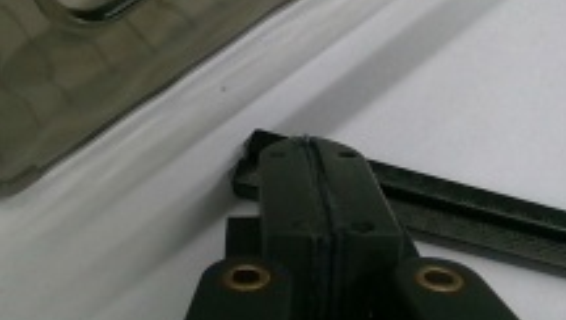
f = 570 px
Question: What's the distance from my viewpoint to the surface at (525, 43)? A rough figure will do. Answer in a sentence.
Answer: Seen from the camera, the surface at (525, 43) lies at a depth of 13 centimetres.

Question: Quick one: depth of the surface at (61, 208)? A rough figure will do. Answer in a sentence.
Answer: The surface at (61, 208) appears at a camera distance of 12 centimetres.

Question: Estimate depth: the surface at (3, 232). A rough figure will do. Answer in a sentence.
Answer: The distance between the lens and the surface at (3, 232) is 12 centimetres.

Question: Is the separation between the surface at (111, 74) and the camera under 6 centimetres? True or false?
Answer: False.

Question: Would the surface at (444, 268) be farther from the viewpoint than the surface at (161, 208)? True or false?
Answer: False.

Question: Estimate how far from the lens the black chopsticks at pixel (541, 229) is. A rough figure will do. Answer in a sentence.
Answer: The image puts the black chopsticks at pixel (541, 229) at a depth of 10 centimetres.

